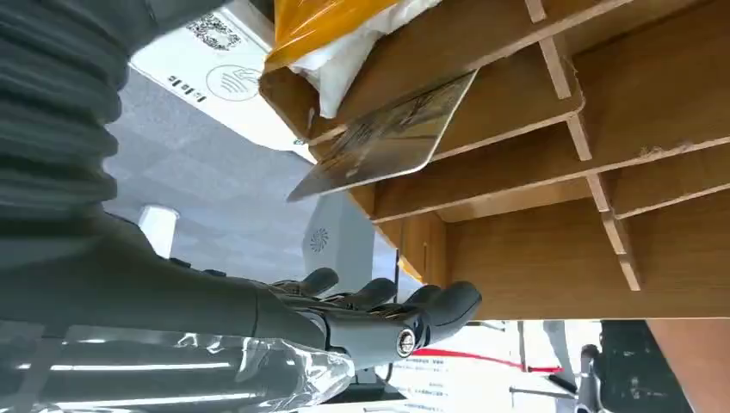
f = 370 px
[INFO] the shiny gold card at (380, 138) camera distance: 12.0 centimetres
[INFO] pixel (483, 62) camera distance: 11.5 centimetres
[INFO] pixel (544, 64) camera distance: 12.7 centimetres
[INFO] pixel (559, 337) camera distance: 302.8 centimetres
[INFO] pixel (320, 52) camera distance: 13.9 centimetres
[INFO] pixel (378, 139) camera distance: 12.0 centimetres
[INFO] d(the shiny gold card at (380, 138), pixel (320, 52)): 4.6 centimetres
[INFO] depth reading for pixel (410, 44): 14.0 centimetres
